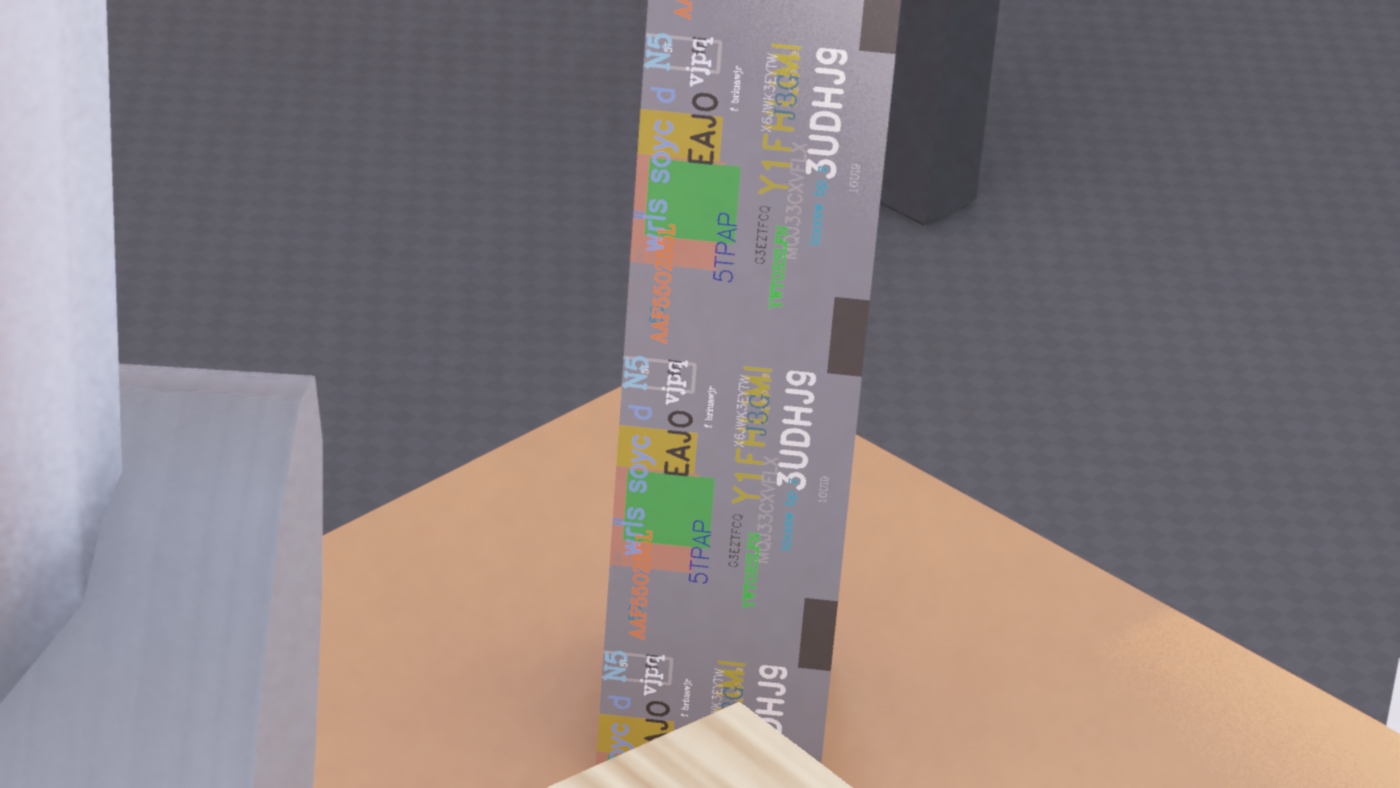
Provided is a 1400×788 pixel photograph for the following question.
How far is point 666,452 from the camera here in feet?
2.341

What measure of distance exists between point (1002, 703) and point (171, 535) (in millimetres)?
369

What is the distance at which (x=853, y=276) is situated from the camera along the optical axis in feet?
2.271

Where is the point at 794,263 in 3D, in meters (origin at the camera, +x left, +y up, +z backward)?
(-0.015, 0.021, -0.692)

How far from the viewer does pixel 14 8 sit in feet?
1.204

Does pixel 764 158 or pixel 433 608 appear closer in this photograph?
pixel 764 158

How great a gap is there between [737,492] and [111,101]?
1781 mm

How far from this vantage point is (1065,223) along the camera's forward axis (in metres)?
2.408

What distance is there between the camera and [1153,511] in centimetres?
216.1

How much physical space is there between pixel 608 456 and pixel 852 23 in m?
0.189

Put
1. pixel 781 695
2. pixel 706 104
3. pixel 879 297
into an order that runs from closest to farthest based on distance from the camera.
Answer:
pixel 706 104, pixel 781 695, pixel 879 297

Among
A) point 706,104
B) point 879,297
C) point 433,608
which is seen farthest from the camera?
point 879,297

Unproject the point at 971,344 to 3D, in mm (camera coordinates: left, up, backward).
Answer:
(-147, 27, -2288)

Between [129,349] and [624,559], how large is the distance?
152.8cm

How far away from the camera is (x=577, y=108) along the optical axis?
8.152 ft

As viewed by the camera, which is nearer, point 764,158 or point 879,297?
point 764,158

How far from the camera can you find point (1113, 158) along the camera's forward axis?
2.478 meters

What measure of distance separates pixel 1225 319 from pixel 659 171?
5.482 ft

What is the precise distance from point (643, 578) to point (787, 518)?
28 millimetres

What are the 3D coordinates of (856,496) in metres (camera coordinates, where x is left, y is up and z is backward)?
(-0.031, -0.020, -0.832)

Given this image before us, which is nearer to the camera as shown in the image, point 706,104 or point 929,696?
point 706,104

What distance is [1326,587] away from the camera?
211.3 cm

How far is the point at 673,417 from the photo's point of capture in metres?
0.710
